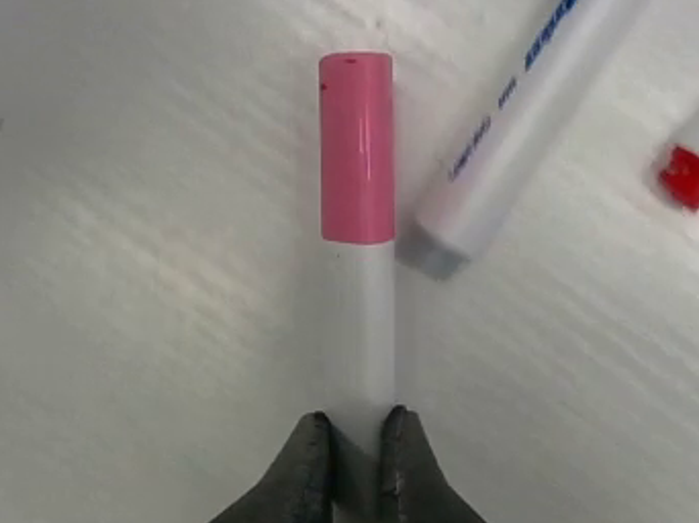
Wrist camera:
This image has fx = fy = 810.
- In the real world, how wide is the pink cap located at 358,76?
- 1 cm.
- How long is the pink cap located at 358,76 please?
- 3 cm.
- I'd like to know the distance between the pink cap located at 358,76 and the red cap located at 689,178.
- 6 cm.
